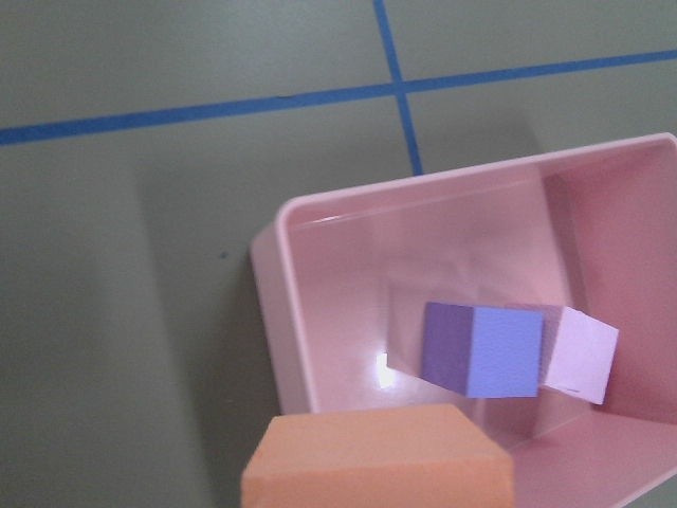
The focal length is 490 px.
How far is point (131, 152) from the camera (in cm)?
31.5
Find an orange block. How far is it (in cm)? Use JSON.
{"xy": [415, 455], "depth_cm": 11.7}
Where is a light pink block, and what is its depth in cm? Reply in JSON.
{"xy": [579, 343], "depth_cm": 37.8}
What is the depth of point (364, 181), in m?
0.381
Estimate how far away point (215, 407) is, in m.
0.326
